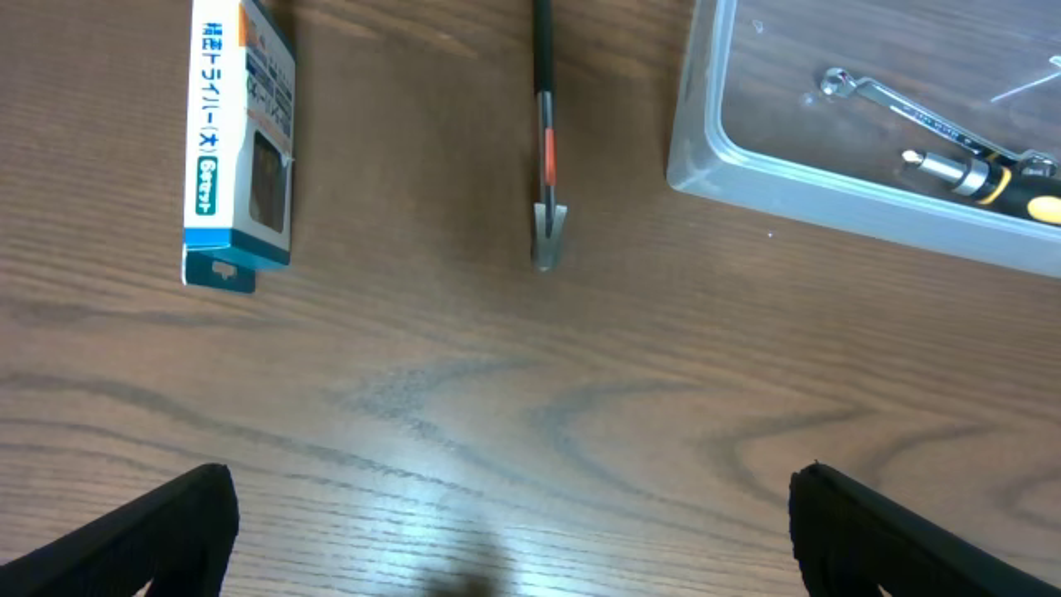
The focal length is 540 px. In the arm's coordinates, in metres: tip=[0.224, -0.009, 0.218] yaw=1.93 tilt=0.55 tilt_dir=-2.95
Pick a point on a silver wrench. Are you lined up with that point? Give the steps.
Silver wrench: pixel (1033, 163)
Going straight down, the gripper lands at: (495, 388)
Gap right in the image ≈ 0.362 m
Gap up in the image ≈ 0.150 m
Image right, in the arm's axes = (cos(yaw), sin(yaw)) = (cos(1.93), sin(1.93)) = (-0.352, 0.936)
Image up, in the arm's axes = (-sin(yaw), cos(yaw)) = (-0.936, -0.352)
Move = gap right × image right + gap up × image up = 0.362 × (-0.352, 0.936) + 0.150 × (-0.936, -0.352) = (-0.268, 0.286) m
New position = tip + move = (0.224, -0.009) + (-0.268, 0.286) = (-0.044, 0.277) m
Distance to move = √((-0.268)² + 0.286²) = 0.392 m
Lined up (within 0.02 m)? 0.392 ≥ 0.02, so no
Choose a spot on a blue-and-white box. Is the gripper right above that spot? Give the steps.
Blue-and-white box: pixel (241, 73)
Going straight down, the gripper lands at: (495, 388)
Gap right in the image ≈ -0.123 m
Gap up in the image ≈ 0.151 m
Image right, in the arm's axes = (cos(yaw), sin(yaw)) = (cos(1.93), sin(1.93)) = (-0.352, 0.936)
Image up, in the arm's axes = (-sin(yaw), cos(yaw)) = (-0.936, -0.352)
Move = gap right × image right + gap up × image up = -0.123 × (-0.352, 0.936) + 0.151 × (-0.936, -0.352) = (-0.098, -0.168) m
New position = tip + move = (0.224, -0.009) + (-0.098, -0.168) = (0.126, -0.177) m
Distance to move = √((-0.098)² + (-0.168)²) = 0.194 m
Lined up (within 0.02 m)? 0.194 ≥ 0.02, so no
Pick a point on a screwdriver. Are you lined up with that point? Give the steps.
Screwdriver: pixel (1022, 196)
Going straight down, the gripper lands at: (495, 388)
Gap right in the image ≈ 0.333 m
Gap up in the image ≈ 0.122 m
Image right, in the arm's axes = (cos(yaw), sin(yaw)) = (cos(1.93), sin(1.93)) = (-0.352, 0.936)
Image up, in the arm's axes = (-sin(yaw), cos(yaw)) = (-0.936, -0.352)
Move = gap right × image right + gap up × image up = 0.333 × (-0.352, 0.936) + 0.122 × (-0.936, -0.352) = (-0.231, 0.269) m
New position = tip + move = (0.224, -0.009) + (-0.231, 0.269) = (-0.007, 0.260) m
Distance to move = √((-0.231)² + 0.269²) = 0.355 m
Lined up (within 0.02 m)? 0.355 ≥ 0.02, so no
